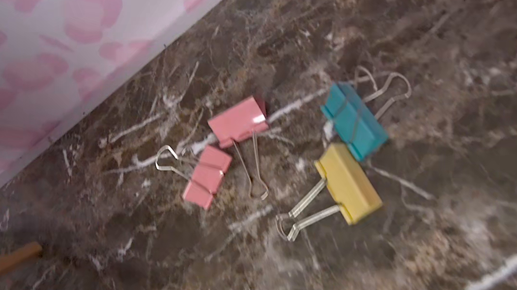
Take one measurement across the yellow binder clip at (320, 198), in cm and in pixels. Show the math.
Physical size ≈ 8.2 cm
Edge pixels: (277, 227), (362, 171)
Size in the image = sqrt((362 - 277)^2 + (227 - 171)^2) = 102 px
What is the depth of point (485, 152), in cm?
20.7
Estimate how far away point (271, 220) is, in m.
0.271
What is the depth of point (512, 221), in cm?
19.6
